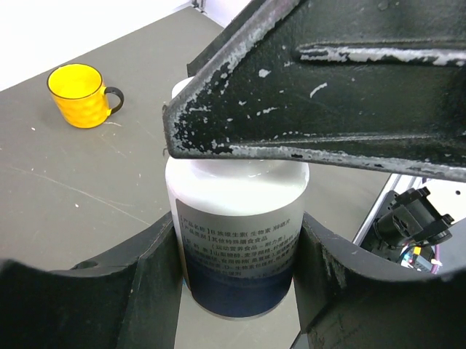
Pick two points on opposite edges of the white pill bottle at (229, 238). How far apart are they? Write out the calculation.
Actual size ≈ 4.5 cm
Edge pixels: (178, 237), (297, 240)
Size in the image = √((297 − 178)² + (240 − 237)²) = 119 px
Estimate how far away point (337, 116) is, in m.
0.063
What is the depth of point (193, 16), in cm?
80.0
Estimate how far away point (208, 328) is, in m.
0.416
